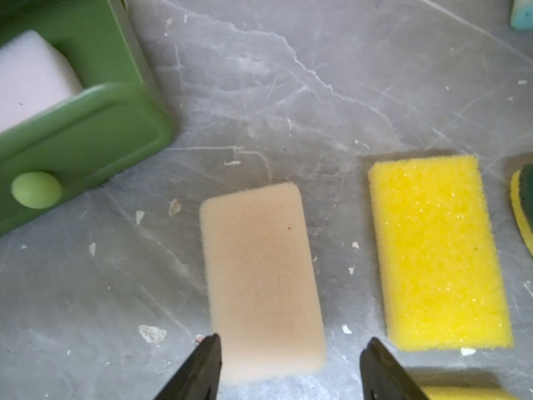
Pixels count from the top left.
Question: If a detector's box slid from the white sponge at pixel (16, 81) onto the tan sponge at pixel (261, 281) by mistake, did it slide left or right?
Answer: Right.

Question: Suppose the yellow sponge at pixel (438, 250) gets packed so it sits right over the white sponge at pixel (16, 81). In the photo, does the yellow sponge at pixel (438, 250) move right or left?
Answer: Left.

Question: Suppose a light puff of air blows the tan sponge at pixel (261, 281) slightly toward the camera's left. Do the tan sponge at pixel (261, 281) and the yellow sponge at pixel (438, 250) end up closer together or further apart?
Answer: Further apart.

